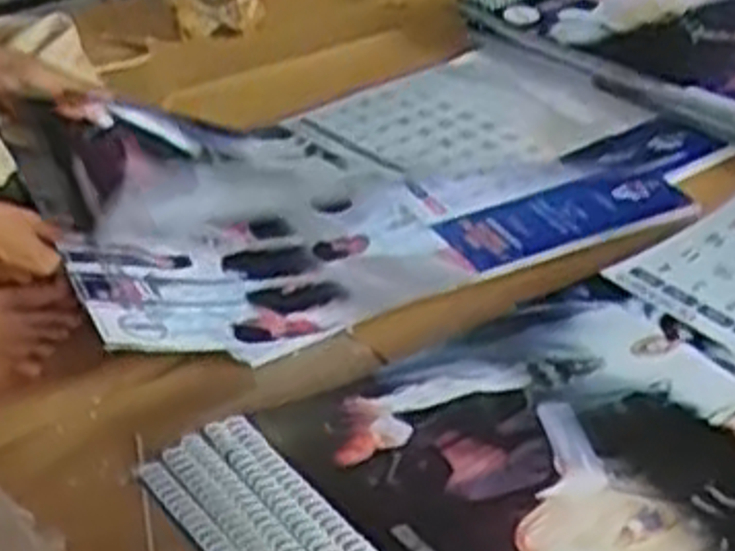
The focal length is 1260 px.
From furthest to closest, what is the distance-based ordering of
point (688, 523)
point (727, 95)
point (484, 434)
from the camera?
point (727, 95)
point (484, 434)
point (688, 523)

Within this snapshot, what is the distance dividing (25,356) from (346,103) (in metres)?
0.501

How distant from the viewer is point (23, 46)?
1260 millimetres

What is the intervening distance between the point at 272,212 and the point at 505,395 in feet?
1.273

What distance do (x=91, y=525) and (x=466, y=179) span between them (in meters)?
0.521

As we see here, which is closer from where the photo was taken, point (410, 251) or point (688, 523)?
point (688, 523)

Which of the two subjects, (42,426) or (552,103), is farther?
(552,103)

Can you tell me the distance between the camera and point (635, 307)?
2.972 feet

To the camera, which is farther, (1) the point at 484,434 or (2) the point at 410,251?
(2) the point at 410,251

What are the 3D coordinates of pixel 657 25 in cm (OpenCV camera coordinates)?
(32.4, -27.8, 141.1)

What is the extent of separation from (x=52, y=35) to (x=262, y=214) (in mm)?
312

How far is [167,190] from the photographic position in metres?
1.105

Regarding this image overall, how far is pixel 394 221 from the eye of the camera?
1129mm

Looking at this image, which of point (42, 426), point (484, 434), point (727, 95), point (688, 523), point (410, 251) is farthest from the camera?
point (727, 95)

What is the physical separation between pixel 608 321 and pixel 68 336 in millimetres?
421

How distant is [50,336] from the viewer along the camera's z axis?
3.323 feet

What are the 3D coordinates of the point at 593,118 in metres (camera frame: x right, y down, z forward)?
(0.229, -0.159, 1.277)

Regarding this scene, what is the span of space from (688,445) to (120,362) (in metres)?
0.425

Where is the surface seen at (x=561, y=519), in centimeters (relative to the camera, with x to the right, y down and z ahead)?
(11.2, 14.1, 71.5)

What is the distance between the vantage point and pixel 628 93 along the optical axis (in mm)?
1320

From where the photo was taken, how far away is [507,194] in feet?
3.825

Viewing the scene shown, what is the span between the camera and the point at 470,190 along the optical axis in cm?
118.2

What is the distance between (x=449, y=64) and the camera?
1426 millimetres
